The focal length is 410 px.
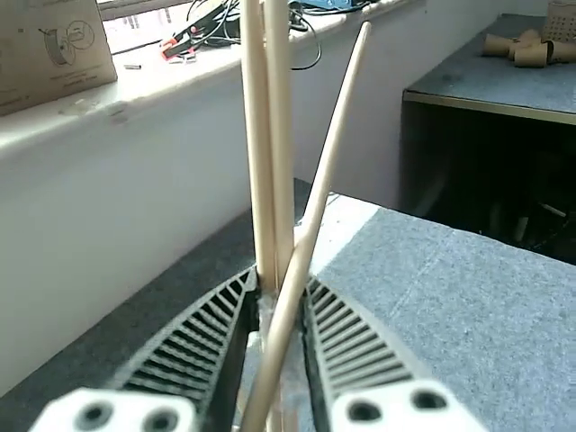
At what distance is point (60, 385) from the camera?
44.6 cm

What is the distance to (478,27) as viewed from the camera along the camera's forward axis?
1580mm

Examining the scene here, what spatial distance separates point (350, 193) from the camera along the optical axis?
1.051m

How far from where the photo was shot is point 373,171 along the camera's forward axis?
114.4cm

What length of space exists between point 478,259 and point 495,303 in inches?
3.04

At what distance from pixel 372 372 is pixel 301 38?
0.671 m

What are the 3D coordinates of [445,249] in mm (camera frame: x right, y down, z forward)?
(219, 47, 568)

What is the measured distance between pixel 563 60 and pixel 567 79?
0.392 feet

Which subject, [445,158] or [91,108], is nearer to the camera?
[91,108]

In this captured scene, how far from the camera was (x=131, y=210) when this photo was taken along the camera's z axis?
1.653 ft

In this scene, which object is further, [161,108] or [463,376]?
[161,108]

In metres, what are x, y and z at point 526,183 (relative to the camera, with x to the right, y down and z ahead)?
(0.937, -0.128, 1.602)

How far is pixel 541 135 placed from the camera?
1.447 meters

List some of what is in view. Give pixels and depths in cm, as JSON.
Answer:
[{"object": "cardboard box", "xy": [49, 44], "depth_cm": 42.0}]

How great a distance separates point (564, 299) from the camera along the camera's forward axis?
18.87 inches

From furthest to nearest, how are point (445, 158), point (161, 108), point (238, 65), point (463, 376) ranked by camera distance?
point (445, 158)
point (238, 65)
point (161, 108)
point (463, 376)

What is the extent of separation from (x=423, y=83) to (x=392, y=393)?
4.319ft

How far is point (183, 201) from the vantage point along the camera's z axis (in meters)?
0.572
